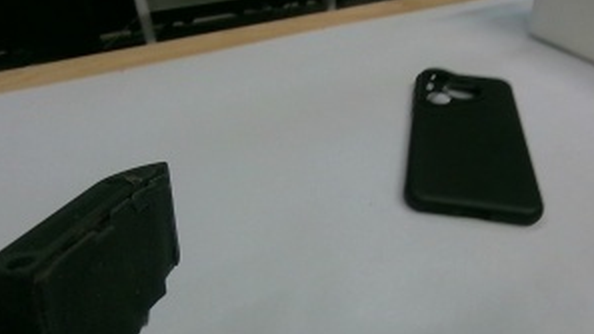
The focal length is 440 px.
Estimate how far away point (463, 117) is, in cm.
30.7
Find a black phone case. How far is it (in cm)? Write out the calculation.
Location: (471, 145)
Opposite edges: (410, 139), (529, 151)
Size in pixels = √((529 - 410)² + (151 - 139)²) = 120 px
True size ≈ 7.6 cm
Depth = focal length × true size / size in pixels = 440 × 7.6 / 120 = 27.9 cm
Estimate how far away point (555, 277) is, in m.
0.213
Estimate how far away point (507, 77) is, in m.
0.383
